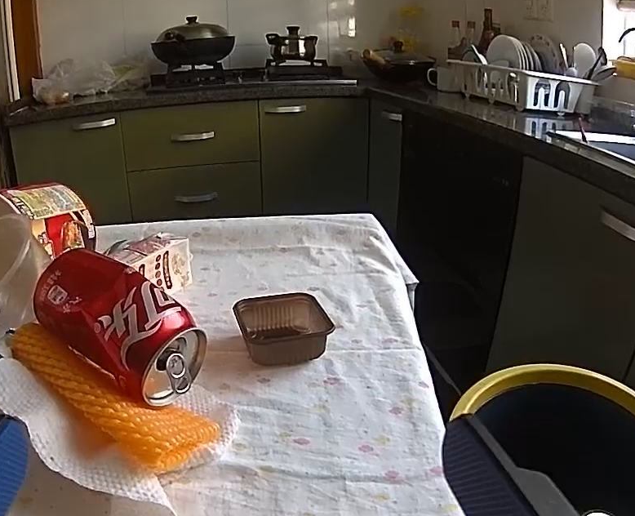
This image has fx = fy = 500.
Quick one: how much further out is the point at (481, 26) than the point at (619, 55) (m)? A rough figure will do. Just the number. 0.5
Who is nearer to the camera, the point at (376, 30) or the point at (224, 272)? point at (224, 272)
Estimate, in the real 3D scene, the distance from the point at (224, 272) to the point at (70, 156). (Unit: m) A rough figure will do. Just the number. 1.3
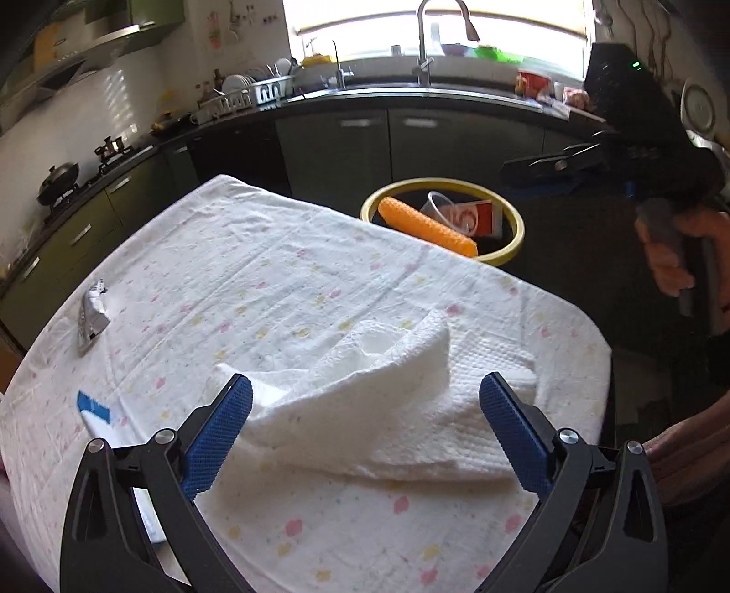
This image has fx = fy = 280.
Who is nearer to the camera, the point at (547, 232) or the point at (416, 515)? point at (416, 515)
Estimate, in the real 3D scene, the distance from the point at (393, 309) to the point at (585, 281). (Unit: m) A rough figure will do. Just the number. 0.8
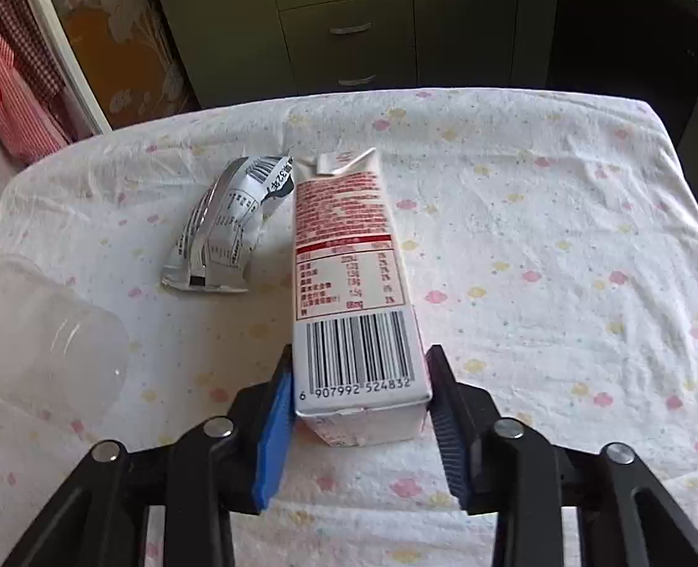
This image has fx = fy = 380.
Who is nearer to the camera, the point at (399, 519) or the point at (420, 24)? point at (399, 519)
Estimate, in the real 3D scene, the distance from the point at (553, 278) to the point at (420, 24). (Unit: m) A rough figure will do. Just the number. 1.3
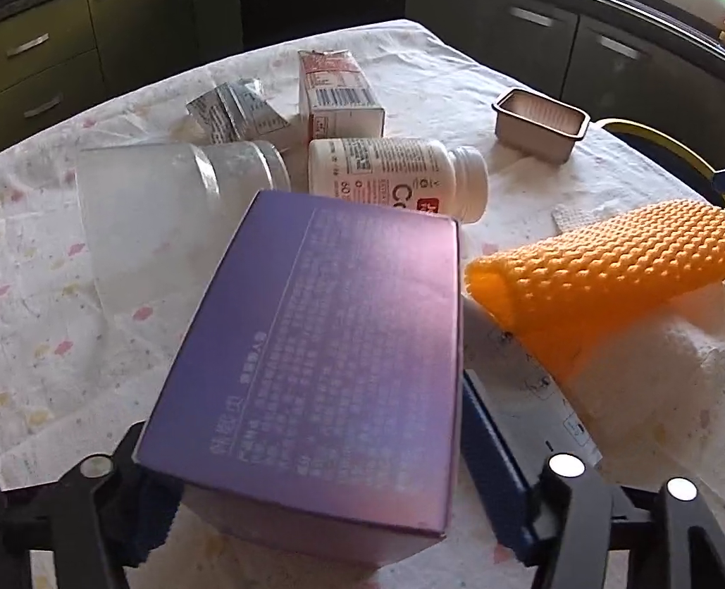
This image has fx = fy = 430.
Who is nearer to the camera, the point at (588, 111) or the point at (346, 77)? point at (346, 77)
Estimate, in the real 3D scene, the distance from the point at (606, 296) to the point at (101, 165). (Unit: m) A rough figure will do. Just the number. 0.2
